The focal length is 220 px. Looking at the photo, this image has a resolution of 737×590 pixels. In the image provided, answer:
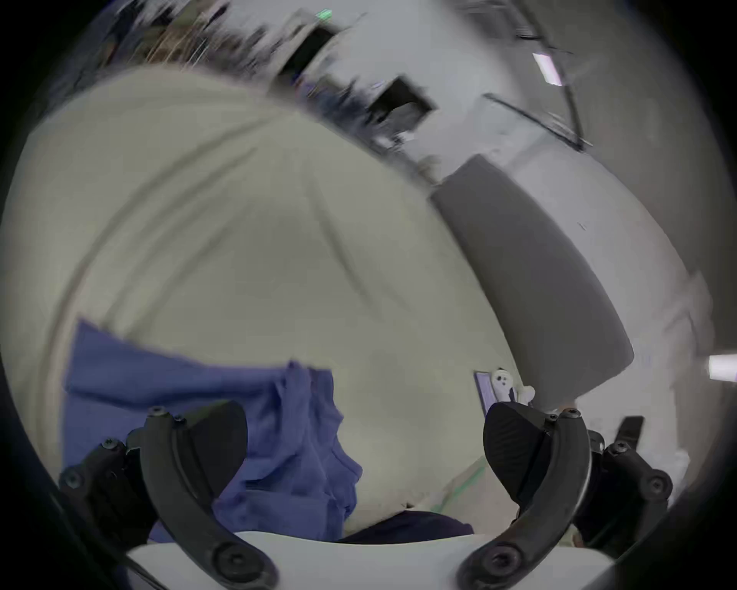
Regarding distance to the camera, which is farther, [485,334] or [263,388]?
[485,334]

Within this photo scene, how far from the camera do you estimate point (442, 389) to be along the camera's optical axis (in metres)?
0.399

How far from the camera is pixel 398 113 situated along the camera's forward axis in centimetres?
278.5

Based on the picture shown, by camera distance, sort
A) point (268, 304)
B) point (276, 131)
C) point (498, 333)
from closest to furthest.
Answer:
point (268, 304) → point (276, 131) → point (498, 333)

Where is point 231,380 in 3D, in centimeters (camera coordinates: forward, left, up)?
(18.0, 13.6, -8.4)

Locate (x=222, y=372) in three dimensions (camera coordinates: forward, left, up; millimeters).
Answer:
(177, 145, -75)

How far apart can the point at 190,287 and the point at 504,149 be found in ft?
28.352

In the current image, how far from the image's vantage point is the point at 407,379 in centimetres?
35.7

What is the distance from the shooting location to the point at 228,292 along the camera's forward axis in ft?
0.785

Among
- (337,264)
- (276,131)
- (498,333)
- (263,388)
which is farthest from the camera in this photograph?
(498,333)

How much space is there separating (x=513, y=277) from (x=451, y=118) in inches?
288.96

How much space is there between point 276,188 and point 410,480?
59.3 cm

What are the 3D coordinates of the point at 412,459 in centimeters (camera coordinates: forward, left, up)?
(26.7, -6.6, -24.7)

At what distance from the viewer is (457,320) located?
61.9 centimetres

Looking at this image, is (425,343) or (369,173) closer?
(425,343)

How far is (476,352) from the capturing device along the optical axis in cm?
58.7

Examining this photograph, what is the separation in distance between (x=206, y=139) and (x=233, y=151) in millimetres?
89

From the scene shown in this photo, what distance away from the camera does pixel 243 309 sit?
0.241 m

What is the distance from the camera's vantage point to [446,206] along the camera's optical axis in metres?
1.259

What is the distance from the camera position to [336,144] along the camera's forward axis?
950 millimetres

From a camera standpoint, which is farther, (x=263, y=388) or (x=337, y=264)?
(x=337, y=264)

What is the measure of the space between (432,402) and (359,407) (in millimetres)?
165

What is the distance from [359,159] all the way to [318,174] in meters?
0.601
